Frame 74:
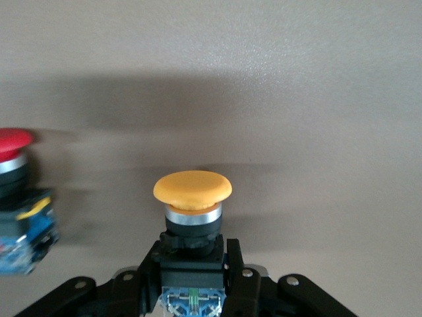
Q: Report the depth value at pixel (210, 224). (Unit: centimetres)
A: 12.6 centimeters
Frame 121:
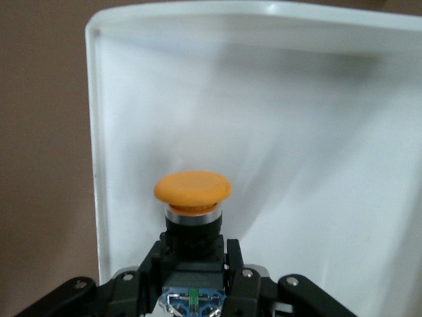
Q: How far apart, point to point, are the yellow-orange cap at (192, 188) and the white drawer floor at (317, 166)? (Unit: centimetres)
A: 12.1 centimeters
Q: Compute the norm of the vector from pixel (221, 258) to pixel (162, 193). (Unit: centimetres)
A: 4.4 centimeters
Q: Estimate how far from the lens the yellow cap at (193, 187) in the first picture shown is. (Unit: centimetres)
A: 12.9 centimeters
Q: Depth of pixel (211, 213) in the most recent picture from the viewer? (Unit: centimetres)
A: 12.6 centimeters
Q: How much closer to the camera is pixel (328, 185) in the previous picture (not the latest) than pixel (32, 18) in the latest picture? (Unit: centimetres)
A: 13.1 centimeters
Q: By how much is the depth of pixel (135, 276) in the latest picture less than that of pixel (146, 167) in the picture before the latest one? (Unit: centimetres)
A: 4.5 centimeters
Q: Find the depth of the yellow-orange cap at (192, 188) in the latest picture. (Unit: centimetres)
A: 12.9 centimeters
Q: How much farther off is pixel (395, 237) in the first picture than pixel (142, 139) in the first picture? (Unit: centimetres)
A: 2.9 centimeters
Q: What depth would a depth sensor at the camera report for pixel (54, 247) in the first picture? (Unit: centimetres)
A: 17.3 centimeters
